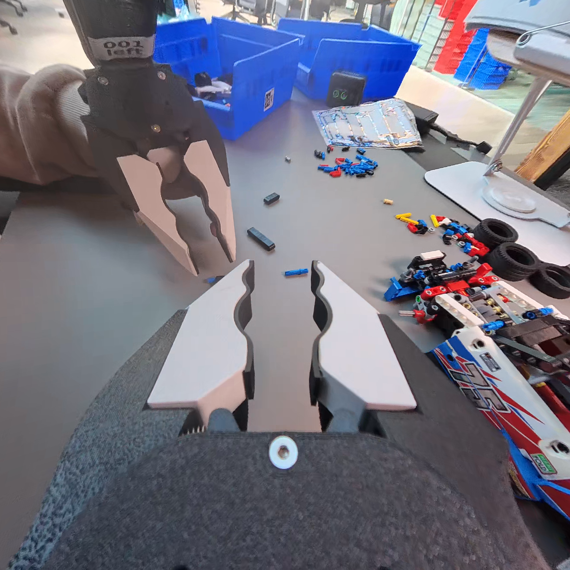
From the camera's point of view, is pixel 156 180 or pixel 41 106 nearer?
pixel 156 180

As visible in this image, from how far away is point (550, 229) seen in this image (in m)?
0.338

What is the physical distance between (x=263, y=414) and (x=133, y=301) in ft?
0.489

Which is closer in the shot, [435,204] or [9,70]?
[9,70]

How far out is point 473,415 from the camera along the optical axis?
60 mm

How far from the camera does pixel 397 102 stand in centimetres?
51.3

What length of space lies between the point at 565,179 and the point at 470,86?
2.663 metres

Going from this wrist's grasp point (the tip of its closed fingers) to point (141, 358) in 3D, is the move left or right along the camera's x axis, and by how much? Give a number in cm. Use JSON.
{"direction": "left", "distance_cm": 4.5}

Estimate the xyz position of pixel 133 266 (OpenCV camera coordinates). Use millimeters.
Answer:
(-150, -18, 236)

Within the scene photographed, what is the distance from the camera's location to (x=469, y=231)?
12.52 inches

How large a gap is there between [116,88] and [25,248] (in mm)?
181

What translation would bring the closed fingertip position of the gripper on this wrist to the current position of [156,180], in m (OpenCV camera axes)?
(-0.100, -0.067, 0.033)

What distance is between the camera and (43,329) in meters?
0.191

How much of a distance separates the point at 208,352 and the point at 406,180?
1.402ft

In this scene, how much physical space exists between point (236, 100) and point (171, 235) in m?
0.291

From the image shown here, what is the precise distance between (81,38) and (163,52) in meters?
0.401

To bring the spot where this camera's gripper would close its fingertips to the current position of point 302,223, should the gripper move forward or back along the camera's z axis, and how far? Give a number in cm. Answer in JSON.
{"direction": "forward", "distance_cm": 14.7}

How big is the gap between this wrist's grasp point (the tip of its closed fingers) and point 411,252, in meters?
0.205

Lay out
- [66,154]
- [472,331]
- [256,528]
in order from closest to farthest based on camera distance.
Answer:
[256,528] < [472,331] < [66,154]

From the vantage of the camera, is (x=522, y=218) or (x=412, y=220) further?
(x=522, y=218)

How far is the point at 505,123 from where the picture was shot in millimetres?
2770

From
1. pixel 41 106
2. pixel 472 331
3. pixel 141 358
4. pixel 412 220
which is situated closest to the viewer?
pixel 141 358

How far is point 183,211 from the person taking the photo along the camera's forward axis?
11.47 inches

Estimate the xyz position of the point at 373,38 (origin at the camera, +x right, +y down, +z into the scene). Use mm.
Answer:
(245, -686, 666)

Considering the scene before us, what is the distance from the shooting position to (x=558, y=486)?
0.132 metres

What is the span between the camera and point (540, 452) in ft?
0.463

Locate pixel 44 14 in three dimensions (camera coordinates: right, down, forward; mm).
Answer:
(-3374, -3781, 3349)
